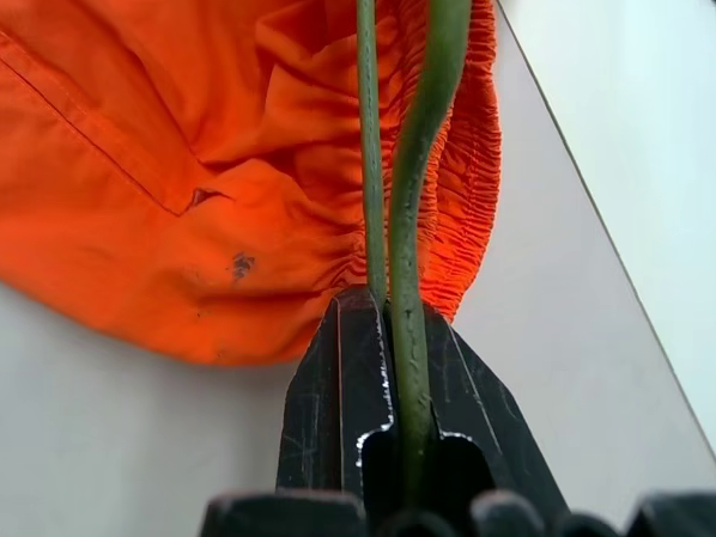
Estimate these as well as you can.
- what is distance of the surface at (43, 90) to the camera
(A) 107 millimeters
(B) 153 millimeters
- (B) 153 millimeters
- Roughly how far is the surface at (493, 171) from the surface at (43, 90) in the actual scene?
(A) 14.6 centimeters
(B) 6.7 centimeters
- (A) 14.6 centimeters
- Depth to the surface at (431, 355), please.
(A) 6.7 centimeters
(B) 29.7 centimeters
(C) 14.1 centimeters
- (A) 6.7 centimeters
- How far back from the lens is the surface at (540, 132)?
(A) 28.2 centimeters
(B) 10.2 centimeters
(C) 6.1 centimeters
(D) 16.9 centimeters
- (A) 28.2 centimeters
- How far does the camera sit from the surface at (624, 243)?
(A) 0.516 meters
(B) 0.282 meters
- (B) 0.282 meters
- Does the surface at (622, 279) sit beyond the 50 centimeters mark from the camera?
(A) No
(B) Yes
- (A) No
